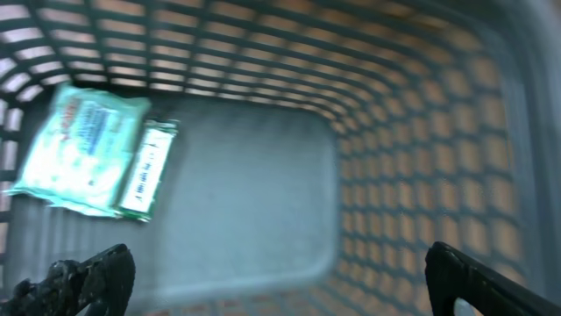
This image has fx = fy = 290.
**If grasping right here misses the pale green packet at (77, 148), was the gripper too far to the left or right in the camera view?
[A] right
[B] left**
A

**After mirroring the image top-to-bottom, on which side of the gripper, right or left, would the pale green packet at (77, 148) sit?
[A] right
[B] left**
B

